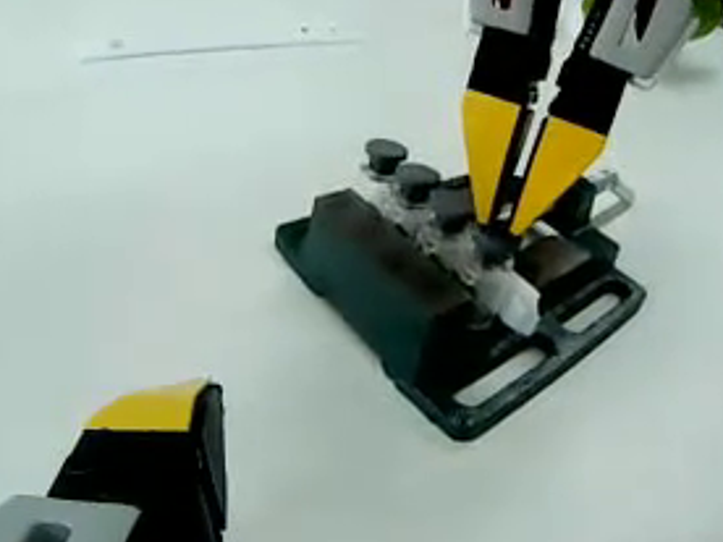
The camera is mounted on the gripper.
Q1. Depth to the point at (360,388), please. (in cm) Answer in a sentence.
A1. The point at (360,388) sits about 21 centimeters away.

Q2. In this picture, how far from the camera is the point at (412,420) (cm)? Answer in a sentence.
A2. The point at (412,420) sits about 20 centimeters away.

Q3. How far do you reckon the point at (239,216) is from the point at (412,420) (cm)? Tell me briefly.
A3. approx 14 centimeters

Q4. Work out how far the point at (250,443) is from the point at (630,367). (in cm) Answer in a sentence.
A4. I'd say 17 centimeters.

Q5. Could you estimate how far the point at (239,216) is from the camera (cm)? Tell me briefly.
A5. 28 centimeters from the camera.

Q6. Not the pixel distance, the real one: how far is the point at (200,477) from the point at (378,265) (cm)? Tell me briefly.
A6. Looks like 12 centimeters.

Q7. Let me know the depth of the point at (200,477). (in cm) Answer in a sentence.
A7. The depth is 9 centimeters.

